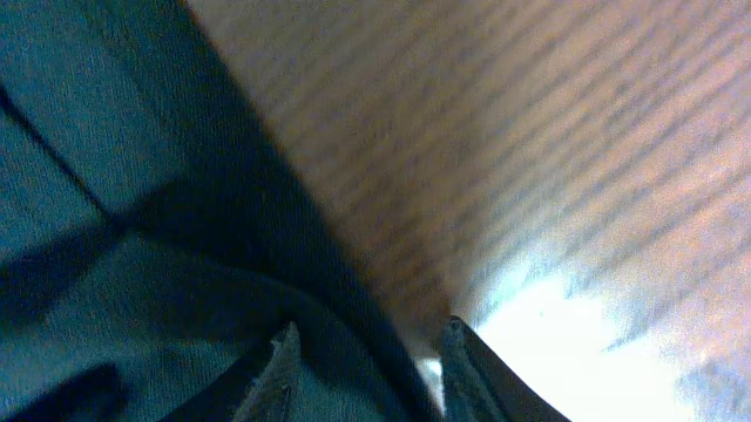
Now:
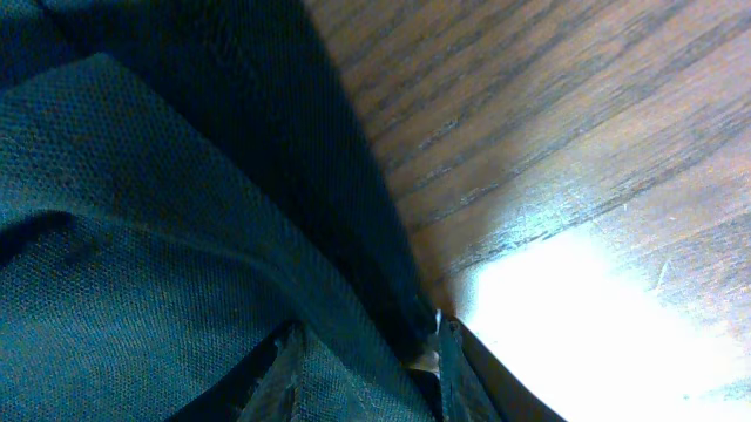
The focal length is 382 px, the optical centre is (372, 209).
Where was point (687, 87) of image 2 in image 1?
[621, 279]
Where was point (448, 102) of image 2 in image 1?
[436, 294]
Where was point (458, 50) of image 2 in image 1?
[440, 258]
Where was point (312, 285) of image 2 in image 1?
moved
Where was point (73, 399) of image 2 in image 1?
out of view
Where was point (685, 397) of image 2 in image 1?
out of view
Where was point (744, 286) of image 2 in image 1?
out of view
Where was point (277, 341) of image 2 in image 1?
on the gripper
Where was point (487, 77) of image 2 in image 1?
[465, 276]
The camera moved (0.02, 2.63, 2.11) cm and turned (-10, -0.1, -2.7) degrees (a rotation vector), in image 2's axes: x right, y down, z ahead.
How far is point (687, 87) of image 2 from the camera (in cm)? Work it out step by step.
In image 1: (621, 279)
Lens distortion: small
With the camera's turn undone = (621, 279) rotated by (10, 0.1, 2.7) degrees = (615, 223)
Shift in y = 223 − 87 = 136 px
Pixels from centre = 223 − 209 = 14 px
Depth = (focal length × move down − pixels from centre × move ahead) / shift = (382 × 2.63 − 14 × 2.11) / 136 = (1004.66 − 29.54) / 136 = 975.12 / 136 = 7.2 cm
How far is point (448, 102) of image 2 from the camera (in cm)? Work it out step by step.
In image 1: (436, 294)
Lens distortion: small
With the camera's turn undone = (436, 294) rotated by (10, 0.1, 2.7) degrees = (433, 229)
Shift in y = 229 − 102 = 127 px
Pixels from centre = 229 − 209 = 20 px
Depth = (focal length × move down − pixels from centre × move ahead) / shift = (382 × 2.63 − 20 × 2.11) / 127 = (1004.66 − 42.2) / 127 = 962.46 / 127 = 7.6 cm
